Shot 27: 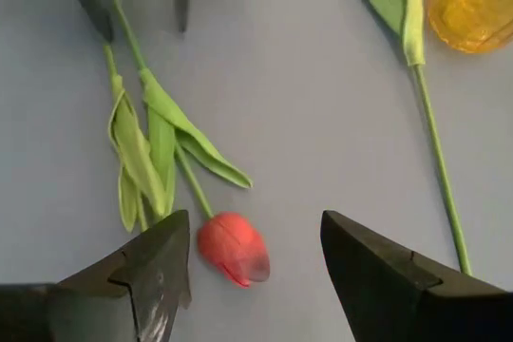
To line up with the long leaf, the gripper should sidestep left.
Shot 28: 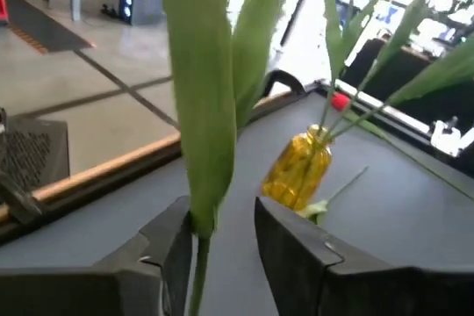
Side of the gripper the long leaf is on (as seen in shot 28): right
